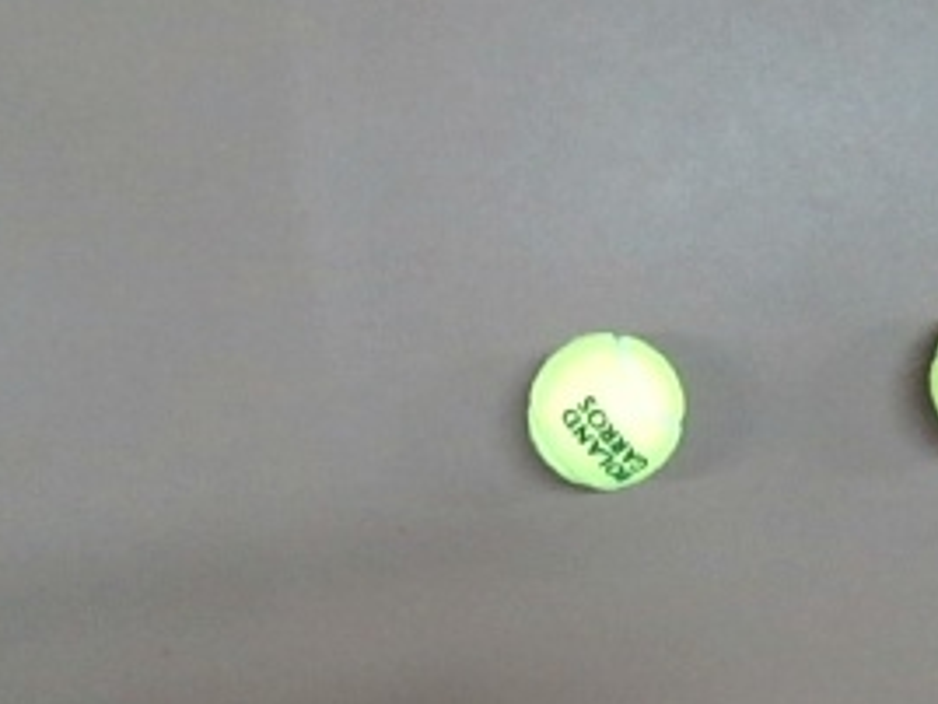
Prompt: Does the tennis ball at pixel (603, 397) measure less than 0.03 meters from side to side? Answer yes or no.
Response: No

